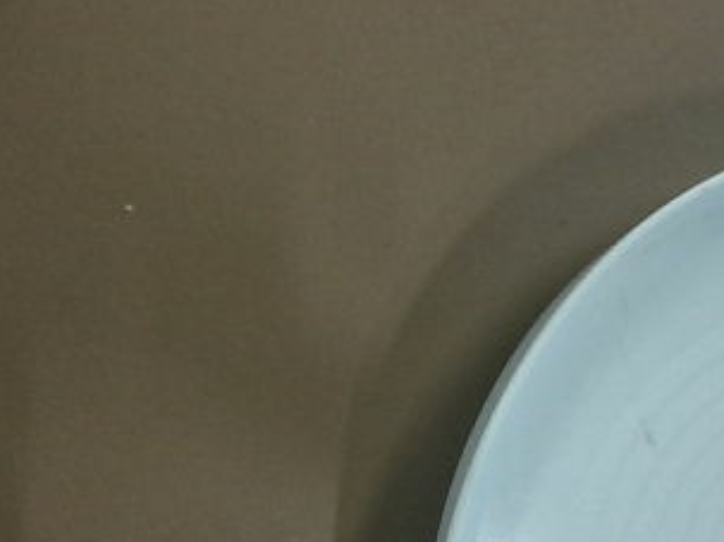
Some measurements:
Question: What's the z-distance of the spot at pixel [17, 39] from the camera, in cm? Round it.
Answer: Close to 18 centimetres.

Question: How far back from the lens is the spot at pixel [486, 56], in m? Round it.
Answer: Somewhere near 0.21 metres.

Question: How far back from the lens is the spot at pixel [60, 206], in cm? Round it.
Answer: Maybe 18 centimetres.

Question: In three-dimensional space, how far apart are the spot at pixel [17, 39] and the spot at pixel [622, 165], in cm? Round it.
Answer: Just about 11 centimetres.

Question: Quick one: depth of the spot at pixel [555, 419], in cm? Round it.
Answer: The camera is 21 centimetres from the spot at pixel [555, 419].

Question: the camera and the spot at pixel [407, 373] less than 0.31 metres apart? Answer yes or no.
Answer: yes

